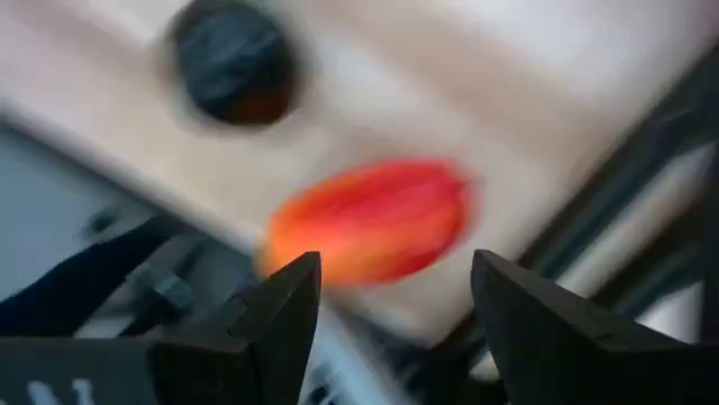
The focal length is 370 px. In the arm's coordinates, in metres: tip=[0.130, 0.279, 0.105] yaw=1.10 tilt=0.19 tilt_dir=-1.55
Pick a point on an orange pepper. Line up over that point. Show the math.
Orange pepper: pixel (371, 219)
Spot straight below the gripper: (413, 178)
Error right in the image ≈ -0.017 m
Error up in the image ≈ -0.014 m
Image right, in the arm's axes = (cos(yaw), sin(yaw)) = (cos(1.10), sin(1.10)) = (0.454, 0.891)
Image up, in the arm's axes = (-sin(yaw), cos(yaw)) = (-0.891, 0.454)
Move = error right × image right + error up × image up = -0.017 × (0.454, 0.891) + (-0.014) × (-0.891, 0.454) = (0.005, -0.022) m
New position = tip + move = (0.130, 0.279) + (0.005, -0.022) = (0.135, 0.257) m
Length of the move = √(0.005² + (-0.022)²) = 0.023 m
Already lined up (within 0.02 m)? 0.023 ≥ 0.02, so no
